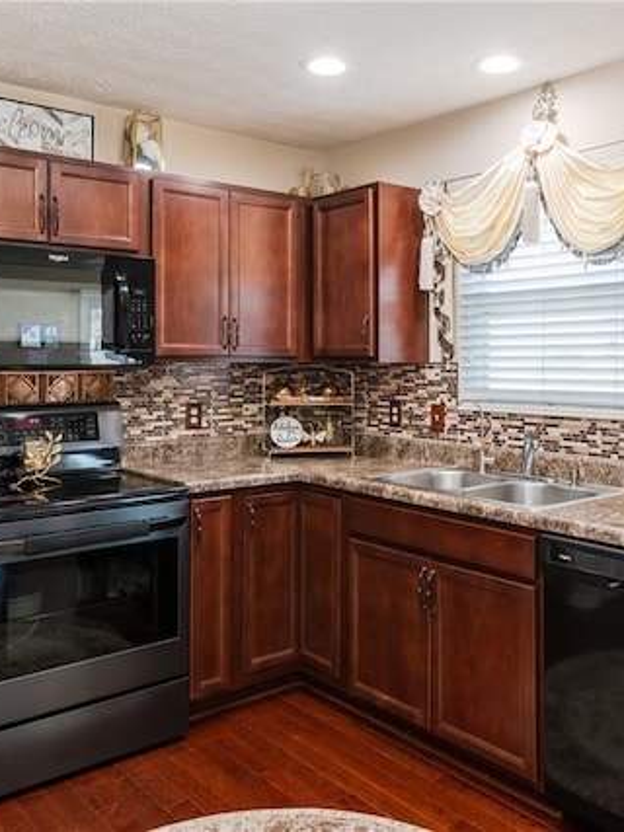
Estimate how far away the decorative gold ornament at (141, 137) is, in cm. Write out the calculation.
Endpoints: (143, 111), (143, 169)
Actual span ~ 24.8 cm
Span in the image = 169 - 111 = 58 px
Focal length ~ 820 px
Depth = focal length * actual span / span in the image = 820 * 24.8 / 58 = 350.6 cm
